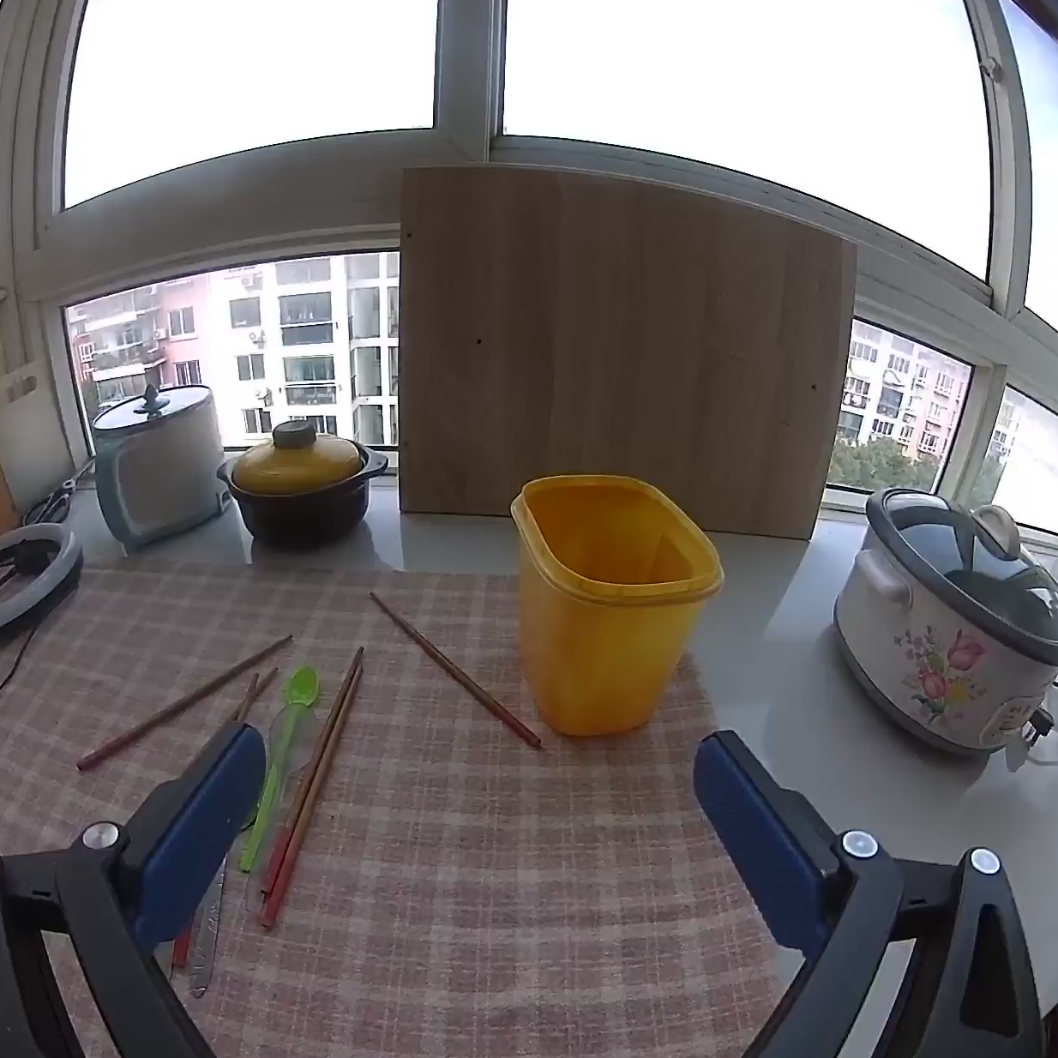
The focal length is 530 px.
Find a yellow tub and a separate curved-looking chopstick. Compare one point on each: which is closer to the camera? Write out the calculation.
Yellow tub: pixel (616, 568), depth ≈ 42.1 cm
Separate curved-looking chopstick: pixel (515, 726), depth ≈ 36.9 cm
Compare the depths: 36.9 < 42.1
Closer: separate curved-looking chopstick
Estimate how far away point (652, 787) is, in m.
0.327
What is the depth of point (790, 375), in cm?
52.4
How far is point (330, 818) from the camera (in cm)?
30.4
